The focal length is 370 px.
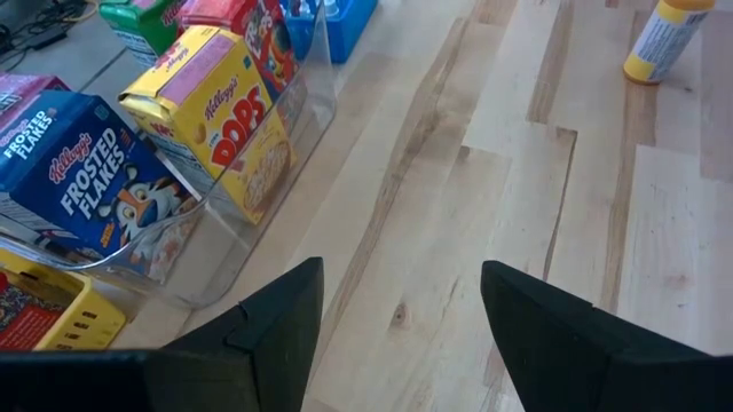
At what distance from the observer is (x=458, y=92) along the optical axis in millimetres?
350

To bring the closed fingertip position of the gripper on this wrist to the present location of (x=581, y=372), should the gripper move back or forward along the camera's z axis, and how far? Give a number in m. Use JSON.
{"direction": "back", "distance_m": 0.045}

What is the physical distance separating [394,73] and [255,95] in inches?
6.76

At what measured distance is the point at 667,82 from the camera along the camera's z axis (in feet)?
1.06

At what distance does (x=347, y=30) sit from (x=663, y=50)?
0.917 ft

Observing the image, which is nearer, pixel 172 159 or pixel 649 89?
pixel 172 159

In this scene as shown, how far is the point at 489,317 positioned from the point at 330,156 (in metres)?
0.25

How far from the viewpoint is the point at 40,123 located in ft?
0.64

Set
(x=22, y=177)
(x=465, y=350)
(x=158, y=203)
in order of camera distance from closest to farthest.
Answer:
(x=22, y=177), (x=465, y=350), (x=158, y=203)

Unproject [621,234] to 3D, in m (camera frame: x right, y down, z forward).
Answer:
(0.177, 0.017, 0.258)

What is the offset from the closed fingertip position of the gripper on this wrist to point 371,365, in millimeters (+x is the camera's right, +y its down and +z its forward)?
(-9, 80, 125)

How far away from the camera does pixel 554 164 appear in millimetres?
295

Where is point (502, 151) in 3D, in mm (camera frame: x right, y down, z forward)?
(110, -48, 308)

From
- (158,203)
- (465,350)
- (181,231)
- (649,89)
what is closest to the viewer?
(465,350)

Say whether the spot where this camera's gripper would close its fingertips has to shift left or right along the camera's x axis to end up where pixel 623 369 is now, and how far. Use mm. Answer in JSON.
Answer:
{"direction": "right", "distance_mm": 28}

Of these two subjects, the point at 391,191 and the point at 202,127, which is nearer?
the point at 202,127

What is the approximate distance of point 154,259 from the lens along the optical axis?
264 millimetres

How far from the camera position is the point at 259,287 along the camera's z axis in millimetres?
272

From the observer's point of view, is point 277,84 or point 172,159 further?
point 277,84

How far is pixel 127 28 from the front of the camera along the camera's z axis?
0.26 m

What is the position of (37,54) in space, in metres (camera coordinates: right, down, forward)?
(-0.436, -0.203, 0.481)

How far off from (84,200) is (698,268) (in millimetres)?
383

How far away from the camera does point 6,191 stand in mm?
176

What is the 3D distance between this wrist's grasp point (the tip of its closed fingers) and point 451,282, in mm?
157

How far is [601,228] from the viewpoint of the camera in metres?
0.26

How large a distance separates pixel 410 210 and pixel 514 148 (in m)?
0.10

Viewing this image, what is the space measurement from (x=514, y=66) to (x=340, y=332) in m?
0.29
